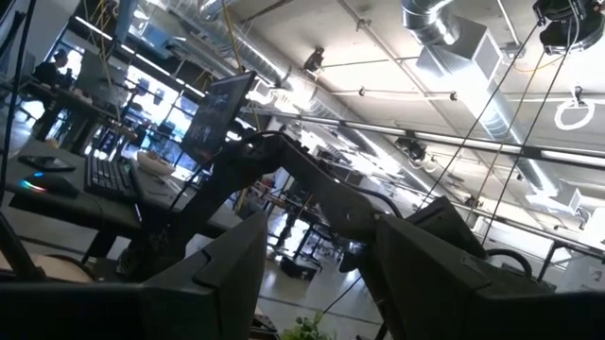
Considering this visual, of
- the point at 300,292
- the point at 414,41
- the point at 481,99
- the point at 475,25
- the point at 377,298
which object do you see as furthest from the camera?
the point at 300,292

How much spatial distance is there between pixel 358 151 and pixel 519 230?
261.3 centimetres

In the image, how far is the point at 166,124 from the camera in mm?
4268

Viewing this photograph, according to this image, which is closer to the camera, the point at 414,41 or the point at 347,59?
the point at 414,41

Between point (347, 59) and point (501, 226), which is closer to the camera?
point (347, 59)

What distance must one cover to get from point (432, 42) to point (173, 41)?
390.0 centimetres

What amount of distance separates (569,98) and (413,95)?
1605 millimetres

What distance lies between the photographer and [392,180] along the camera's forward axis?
5222mm

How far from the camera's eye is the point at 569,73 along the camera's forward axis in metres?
2.457

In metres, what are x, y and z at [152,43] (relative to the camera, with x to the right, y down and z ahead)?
(-2.213, -1.924, 4.574)

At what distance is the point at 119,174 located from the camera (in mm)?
1215

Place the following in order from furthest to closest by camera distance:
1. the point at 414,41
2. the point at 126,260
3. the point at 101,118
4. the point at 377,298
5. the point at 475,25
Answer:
the point at 101,118
the point at 414,41
the point at 475,25
the point at 126,260
the point at 377,298

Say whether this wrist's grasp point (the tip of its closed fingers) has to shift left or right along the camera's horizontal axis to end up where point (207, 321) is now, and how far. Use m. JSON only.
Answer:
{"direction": "left", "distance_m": 0.027}

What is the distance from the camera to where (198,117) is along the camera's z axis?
1.335 m

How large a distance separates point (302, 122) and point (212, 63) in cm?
175.2

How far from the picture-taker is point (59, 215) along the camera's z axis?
0.790m

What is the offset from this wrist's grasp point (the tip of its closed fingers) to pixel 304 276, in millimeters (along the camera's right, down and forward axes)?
(65, 1562, 4519)

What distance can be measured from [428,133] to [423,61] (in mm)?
858

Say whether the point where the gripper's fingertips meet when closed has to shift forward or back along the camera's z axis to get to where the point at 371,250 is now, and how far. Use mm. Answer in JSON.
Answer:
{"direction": "forward", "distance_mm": 243}

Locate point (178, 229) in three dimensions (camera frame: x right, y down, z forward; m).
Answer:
(-0.229, 0.109, 0.574)

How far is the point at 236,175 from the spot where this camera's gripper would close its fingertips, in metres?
0.440

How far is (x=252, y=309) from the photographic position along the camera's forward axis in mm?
87

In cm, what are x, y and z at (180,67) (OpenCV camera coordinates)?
(-184.4, -160.7, 469.7)

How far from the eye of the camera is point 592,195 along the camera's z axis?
11.935ft

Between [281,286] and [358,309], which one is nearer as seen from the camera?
[281,286]

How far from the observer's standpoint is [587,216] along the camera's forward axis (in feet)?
12.695

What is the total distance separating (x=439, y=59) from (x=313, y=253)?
3.449 metres
